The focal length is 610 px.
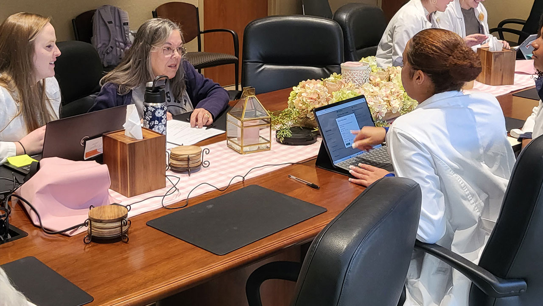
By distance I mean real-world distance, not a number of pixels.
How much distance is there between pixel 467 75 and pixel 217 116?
1.17m

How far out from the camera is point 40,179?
1541 millimetres

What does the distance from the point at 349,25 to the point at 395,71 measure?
1323 mm

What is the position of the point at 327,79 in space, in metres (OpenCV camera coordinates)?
(0.23, -0.30, 2.45)

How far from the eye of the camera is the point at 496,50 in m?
3.18

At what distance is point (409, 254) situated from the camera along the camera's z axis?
1.19 m

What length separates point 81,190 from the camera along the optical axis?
61.3 inches

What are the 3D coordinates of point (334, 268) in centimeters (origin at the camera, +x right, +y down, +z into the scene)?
(9, 17, 89)

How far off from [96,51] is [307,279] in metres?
2.55

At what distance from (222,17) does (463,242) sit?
4.43 metres

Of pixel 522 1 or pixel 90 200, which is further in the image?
pixel 522 1

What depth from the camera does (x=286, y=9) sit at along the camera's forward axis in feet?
20.1

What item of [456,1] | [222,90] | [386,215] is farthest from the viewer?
[456,1]

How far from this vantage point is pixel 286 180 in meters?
1.85

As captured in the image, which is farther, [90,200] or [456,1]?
[456,1]

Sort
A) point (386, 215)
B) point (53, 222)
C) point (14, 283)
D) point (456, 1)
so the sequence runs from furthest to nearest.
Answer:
point (456, 1) → point (53, 222) → point (14, 283) → point (386, 215)

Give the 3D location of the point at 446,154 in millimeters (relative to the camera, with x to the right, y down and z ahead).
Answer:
(465, 5, 1612)

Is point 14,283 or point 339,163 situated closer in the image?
point 14,283

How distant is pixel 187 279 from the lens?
1.27 meters

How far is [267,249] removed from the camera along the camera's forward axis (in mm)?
1409

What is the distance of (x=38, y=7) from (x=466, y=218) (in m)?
3.66

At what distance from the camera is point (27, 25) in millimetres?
2268

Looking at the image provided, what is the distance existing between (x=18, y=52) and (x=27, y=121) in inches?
10.2
